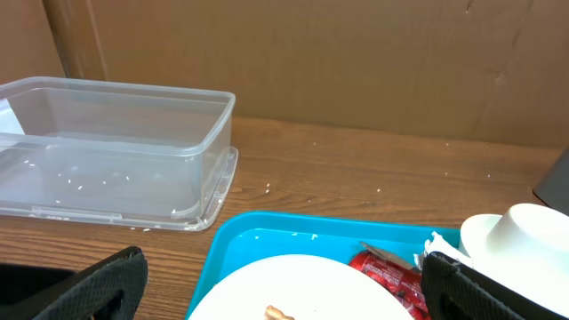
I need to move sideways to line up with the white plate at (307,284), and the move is 20 millimetres right.
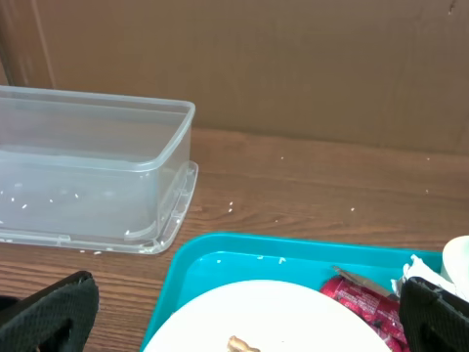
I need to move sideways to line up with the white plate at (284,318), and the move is 29 millimetres right.
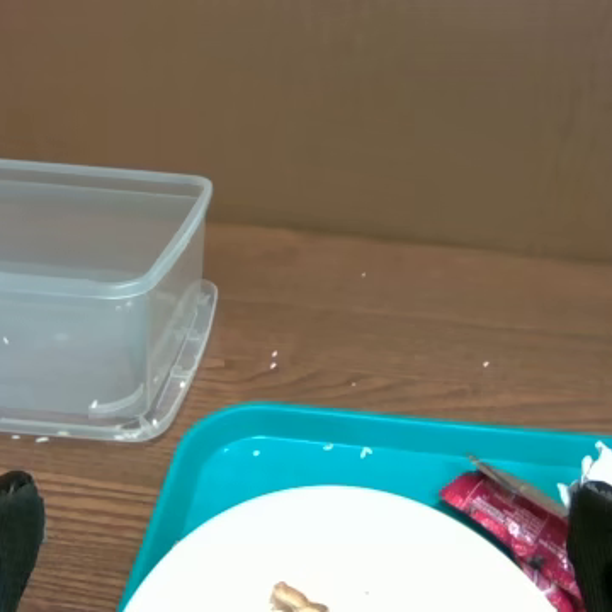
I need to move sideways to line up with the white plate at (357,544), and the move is 24 millimetres right.
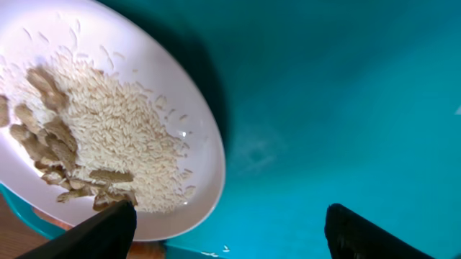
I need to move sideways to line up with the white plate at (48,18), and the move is 96 millimetres left.
